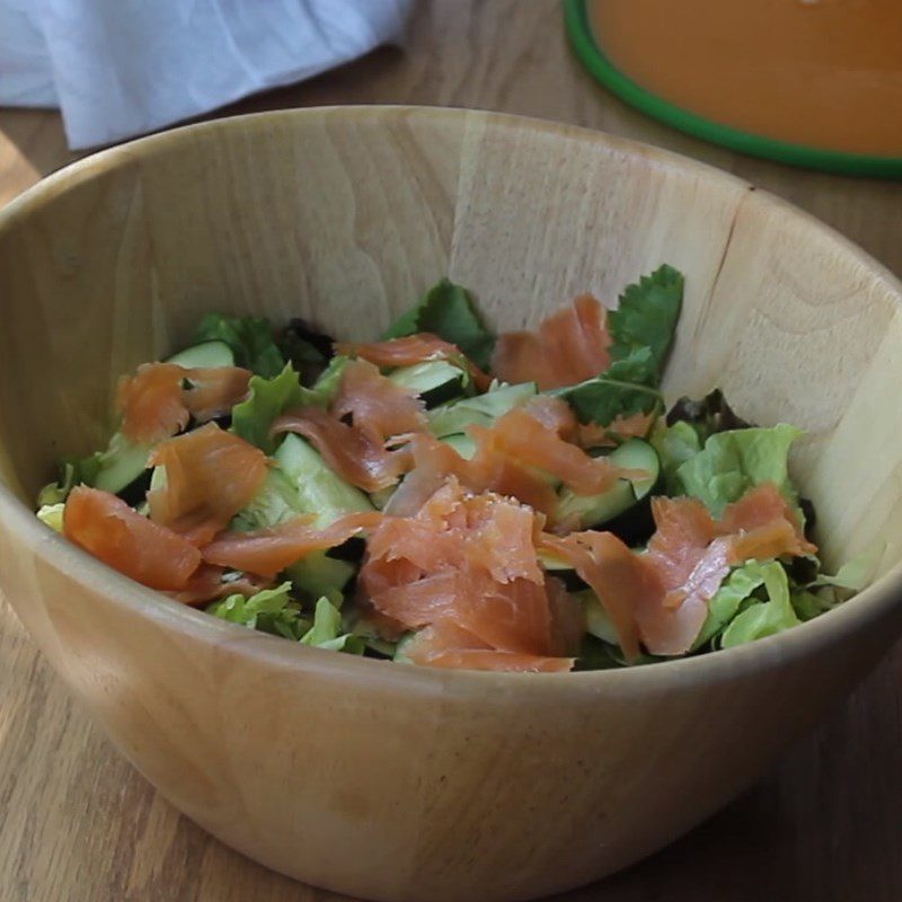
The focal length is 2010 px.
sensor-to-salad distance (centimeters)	56.5
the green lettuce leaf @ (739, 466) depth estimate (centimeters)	59.8
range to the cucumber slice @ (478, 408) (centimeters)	61.7
